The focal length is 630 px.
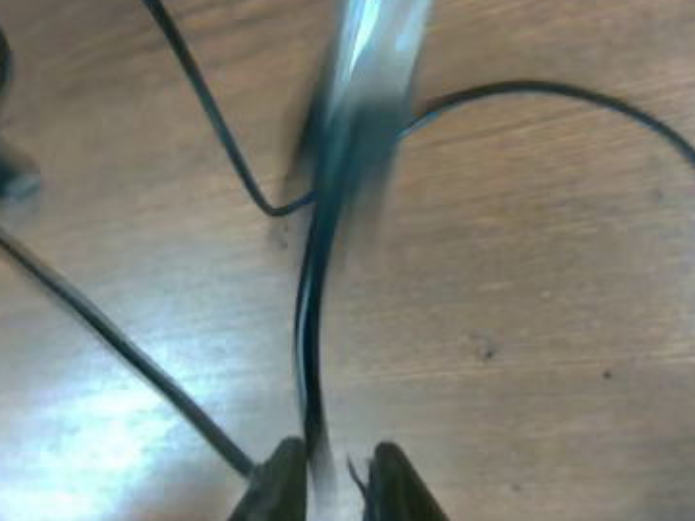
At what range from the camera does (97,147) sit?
0.32 metres

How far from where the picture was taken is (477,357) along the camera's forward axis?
28.1 centimetres

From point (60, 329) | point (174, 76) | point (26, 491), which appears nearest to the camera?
point (174, 76)

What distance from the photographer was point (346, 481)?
1.074ft

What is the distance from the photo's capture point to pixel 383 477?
0.263 feet

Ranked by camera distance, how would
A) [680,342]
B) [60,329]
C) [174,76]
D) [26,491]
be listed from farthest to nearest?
[26,491], [60,329], [174,76], [680,342]

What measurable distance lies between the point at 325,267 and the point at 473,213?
7.4 centimetres

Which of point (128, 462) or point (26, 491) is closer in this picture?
point (128, 462)

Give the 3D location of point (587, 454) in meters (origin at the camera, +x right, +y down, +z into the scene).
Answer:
(0.106, 0.085, 0.278)

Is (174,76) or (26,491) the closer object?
(174,76)

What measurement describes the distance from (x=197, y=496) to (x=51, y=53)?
257 millimetres

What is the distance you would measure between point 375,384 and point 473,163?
0.12m

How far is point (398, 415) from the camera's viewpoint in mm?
305

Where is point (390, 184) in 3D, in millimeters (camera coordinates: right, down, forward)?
(19, -33, 271)

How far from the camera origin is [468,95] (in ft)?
0.81

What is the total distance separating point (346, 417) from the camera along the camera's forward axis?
0.32 meters

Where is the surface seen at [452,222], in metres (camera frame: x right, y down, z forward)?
(0.045, -0.016, 0.266)

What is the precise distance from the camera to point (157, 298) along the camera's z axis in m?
0.33

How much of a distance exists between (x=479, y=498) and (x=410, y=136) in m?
0.18

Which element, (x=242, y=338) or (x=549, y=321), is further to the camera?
(x=242, y=338)

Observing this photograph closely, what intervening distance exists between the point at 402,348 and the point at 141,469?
19.1 centimetres

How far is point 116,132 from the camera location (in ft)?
1.02
